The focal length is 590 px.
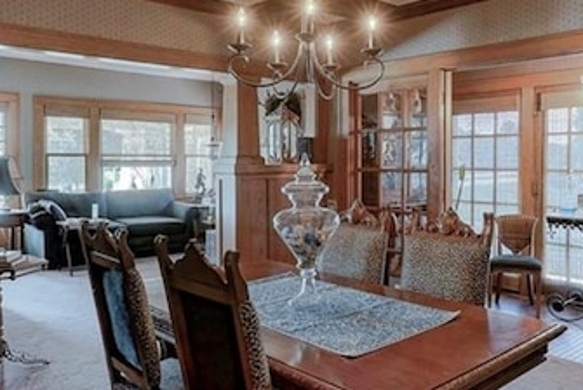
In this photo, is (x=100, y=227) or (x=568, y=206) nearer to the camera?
(x=100, y=227)

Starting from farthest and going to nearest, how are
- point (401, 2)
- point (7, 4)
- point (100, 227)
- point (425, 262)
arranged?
point (401, 2) → point (7, 4) → point (425, 262) → point (100, 227)

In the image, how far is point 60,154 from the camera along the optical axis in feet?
27.3

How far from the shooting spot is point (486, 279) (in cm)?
244

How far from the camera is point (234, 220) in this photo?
4510mm

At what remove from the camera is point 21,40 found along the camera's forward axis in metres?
3.54

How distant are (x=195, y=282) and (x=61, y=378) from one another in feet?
7.67

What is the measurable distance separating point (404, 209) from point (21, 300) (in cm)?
365

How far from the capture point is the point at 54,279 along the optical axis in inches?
261

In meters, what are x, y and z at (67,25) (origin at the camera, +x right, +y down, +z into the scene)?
(-1.39, -1.06, 3.69)

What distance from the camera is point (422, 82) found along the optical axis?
4.40 meters

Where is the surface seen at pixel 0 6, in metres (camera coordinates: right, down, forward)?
(-1.68, -1.10, 3.46)

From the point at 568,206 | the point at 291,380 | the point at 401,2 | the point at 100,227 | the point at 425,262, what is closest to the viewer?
the point at 291,380

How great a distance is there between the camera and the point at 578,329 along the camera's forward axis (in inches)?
178

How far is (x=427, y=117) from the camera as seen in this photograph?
4.33 m

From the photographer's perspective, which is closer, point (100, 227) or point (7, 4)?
point (100, 227)

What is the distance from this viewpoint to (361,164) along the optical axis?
192 inches

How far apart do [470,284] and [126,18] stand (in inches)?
112

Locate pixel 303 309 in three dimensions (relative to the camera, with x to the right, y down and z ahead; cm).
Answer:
(5, 45, 230)

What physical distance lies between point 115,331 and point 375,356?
1.03 m

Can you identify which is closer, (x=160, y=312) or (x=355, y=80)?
(x=160, y=312)

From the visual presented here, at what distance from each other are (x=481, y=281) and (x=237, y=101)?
256 cm

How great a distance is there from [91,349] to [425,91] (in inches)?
120
